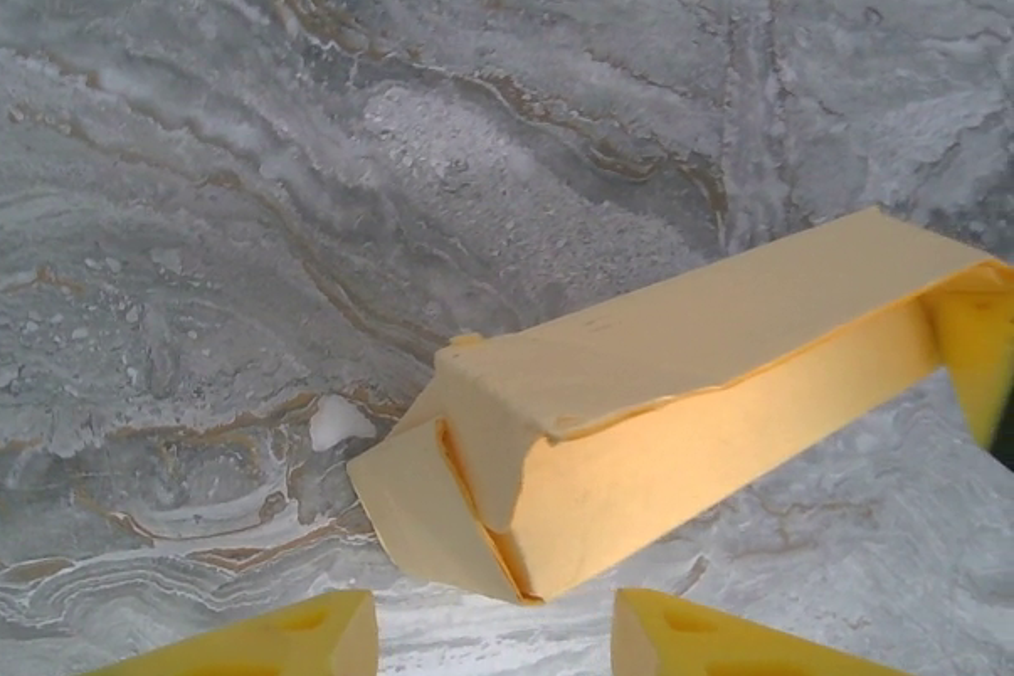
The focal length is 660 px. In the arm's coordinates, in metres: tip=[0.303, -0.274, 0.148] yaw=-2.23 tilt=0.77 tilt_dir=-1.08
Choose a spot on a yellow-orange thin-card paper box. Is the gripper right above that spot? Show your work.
Yellow-orange thin-card paper box: at (713, 347)
Going straight down, the gripper lands at: (343, 578)
Offset right in the image ≈ 0.049 m
Offset up in the image ≈ 0.048 m
Image right, in the arm's axes = (cos(yaw), sin(yaw)) = (cos(-2.23), sin(-2.23)) = (-0.612, -0.790)
Image up, in the arm's axes = (-sin(yaw), cos(yaw)) = (0.790, -0.612)
Move = offset right · image right + offset up · image up = 0.049 · (-0.612, -0.790) + 0.048 · (0.790, -0.612) = (0.008, -0.068) m
New position = tip + move = (0.303, -0.274) + (0.008, -0.068) = (0.311, -0.342) m
Length of the move = √(0.008² + (-0.068)²) = 0.068 m
Lined up (within 0.02 m)? 0.068 ≥ 0.02, so no
